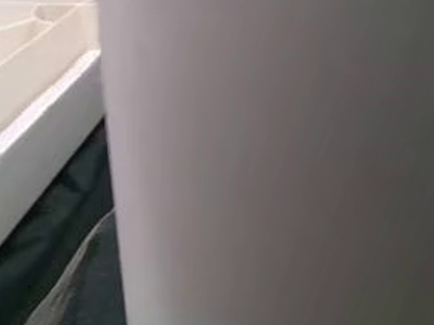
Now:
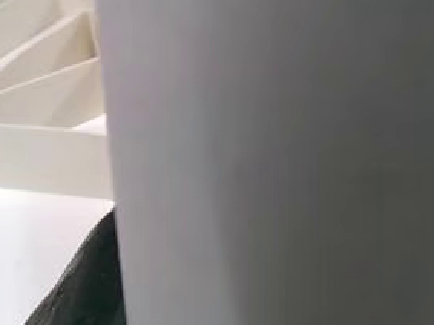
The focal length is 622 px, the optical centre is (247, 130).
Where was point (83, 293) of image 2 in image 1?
on the gripper
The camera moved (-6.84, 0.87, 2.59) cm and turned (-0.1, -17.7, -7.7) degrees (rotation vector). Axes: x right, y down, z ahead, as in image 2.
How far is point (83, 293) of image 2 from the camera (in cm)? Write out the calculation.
In image 1: it moves with the camera, so can't triangulate
Depth ≈ 6.6 cm
